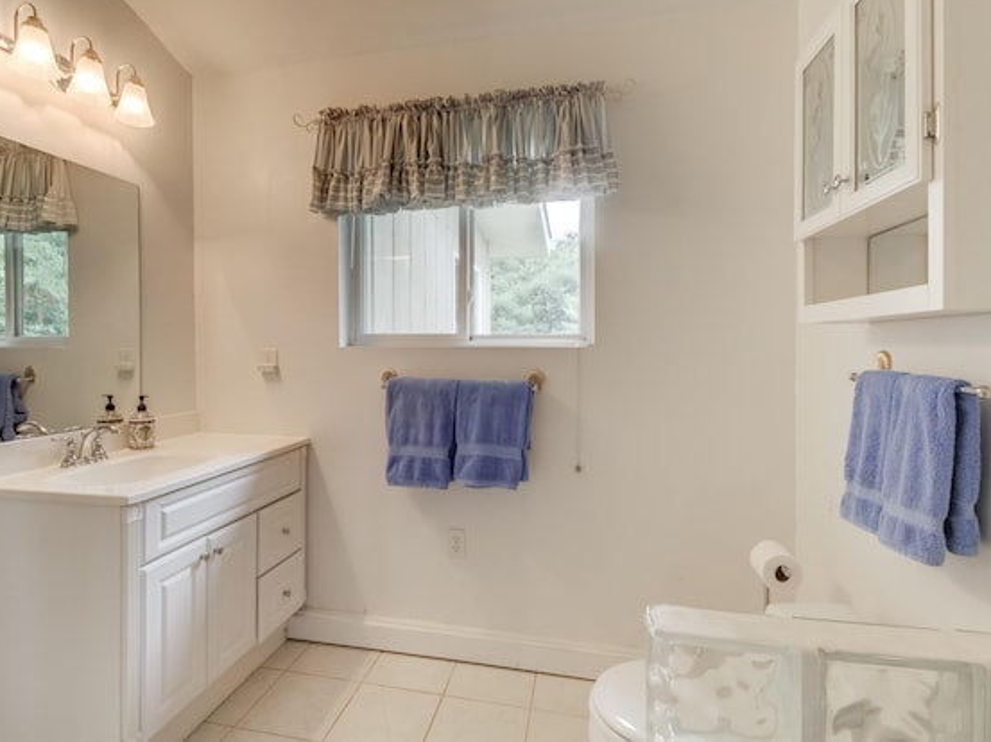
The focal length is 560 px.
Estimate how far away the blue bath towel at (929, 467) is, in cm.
116.6
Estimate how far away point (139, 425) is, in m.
2.242
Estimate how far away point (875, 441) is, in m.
1.383
